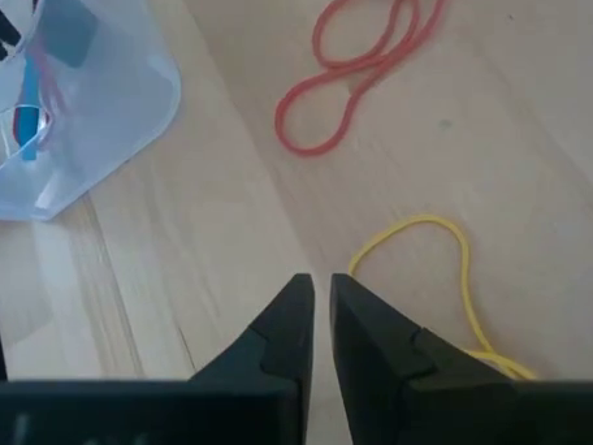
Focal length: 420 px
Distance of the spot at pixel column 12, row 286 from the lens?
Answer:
Its depth is about 9.1 inches.
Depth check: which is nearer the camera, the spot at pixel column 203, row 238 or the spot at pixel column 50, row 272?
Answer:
The spot at pixel column 203, row 238, by the look of it.
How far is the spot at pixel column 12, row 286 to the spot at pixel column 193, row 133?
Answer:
approx 5.5 inches
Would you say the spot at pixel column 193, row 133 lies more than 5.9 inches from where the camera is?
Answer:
Yes
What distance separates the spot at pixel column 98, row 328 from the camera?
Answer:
That's 7.9 inches.
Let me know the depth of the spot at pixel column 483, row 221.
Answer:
Close to 5.6 inches.
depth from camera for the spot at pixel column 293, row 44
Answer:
7.3 inches or so.
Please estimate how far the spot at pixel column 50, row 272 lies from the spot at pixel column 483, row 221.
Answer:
Roughly 8.3 inches.
